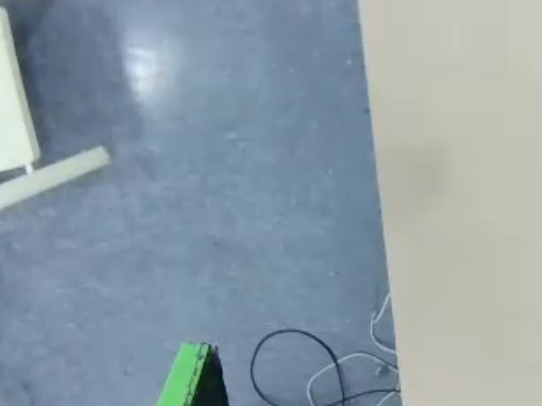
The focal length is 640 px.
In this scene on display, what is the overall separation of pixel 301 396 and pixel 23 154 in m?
0.798

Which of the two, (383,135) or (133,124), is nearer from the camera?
(383,135)

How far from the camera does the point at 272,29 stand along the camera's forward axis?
1170 millimetres

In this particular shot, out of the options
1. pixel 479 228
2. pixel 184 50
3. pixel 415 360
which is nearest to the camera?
pixel 479 228

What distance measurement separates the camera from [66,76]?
4.285ft

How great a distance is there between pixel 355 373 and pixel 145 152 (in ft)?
2.146

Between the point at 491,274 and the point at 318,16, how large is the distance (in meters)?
0.916

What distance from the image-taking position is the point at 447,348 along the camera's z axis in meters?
0.328

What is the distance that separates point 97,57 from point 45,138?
233 millimetres

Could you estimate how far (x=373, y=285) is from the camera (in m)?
1.291

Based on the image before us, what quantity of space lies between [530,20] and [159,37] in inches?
41.31

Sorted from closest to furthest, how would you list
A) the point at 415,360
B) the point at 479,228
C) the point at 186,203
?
the point at 479,228, the point at 415,360, the point at 186,203

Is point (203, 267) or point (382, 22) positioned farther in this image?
point (203, 267)

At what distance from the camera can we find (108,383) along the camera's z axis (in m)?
1.553

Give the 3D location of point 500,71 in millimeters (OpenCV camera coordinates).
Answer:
(104, -60, 275)

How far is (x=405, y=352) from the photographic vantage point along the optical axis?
33.4cm

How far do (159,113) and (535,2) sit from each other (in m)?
1.079

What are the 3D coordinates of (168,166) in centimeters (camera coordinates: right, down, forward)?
(-21.3, -7.3, 131.3)

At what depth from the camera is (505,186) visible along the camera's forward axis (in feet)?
0.958

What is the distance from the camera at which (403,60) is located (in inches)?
11.21

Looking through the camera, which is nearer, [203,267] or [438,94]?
[438,94]

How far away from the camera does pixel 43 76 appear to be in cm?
132.1

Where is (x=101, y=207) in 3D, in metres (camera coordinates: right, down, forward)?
(-0.376, 0.012, 1.386)
